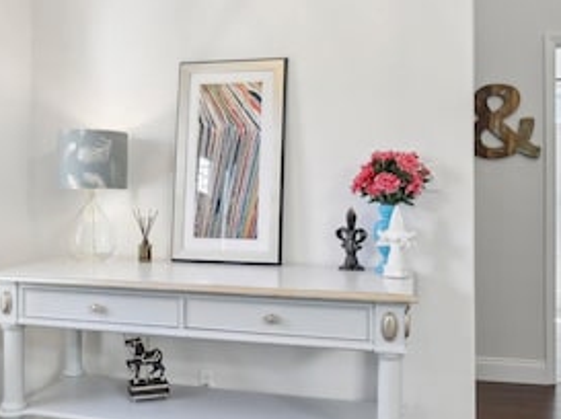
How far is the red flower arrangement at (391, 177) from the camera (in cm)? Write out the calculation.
Opposite edges: (352, 178), (432, 177)
Actual size: about 31.9 cm
Size in pixels = sqrt((432 - 352)^2 + (178 - 177)^2) = 80 px
Focal length: about 670 px
Distance from the camera = focal length * actual size / size in pixels = 670 * 31.9 / 80 = 267.2 cm
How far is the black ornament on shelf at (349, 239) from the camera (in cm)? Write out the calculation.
Opposite edges: (350, 207), (350, 271)
Actual size: about 27.5 cm
Size in pixels = 271 - 207 = 64 px
Distance from the camera = focal length * actual size / size in pixels = 670 * 27.5 / 64 = 287.9 cm
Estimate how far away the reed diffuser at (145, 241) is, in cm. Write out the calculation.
Opposite edges: (145, 211), (140, 262)
Actual size: about 24.5 cm
Size in pixels = sqrt((145 - 140)^2 + (262 - 211)^2) = 51 px
Distance from the camera = focal length * actual size / size in pixels = 670 * 24.5 / 51 = 321.9 cm
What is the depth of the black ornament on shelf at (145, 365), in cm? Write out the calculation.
Opposite edges: (140, 337), (140, 401)
Actual size: about 28.9 cm
Size in pixels = 401 - 337 = 64 px
Distance from the camera = focal length * actual size / size in pixels = 670 * 28.9 / 64 = 302.5 cm
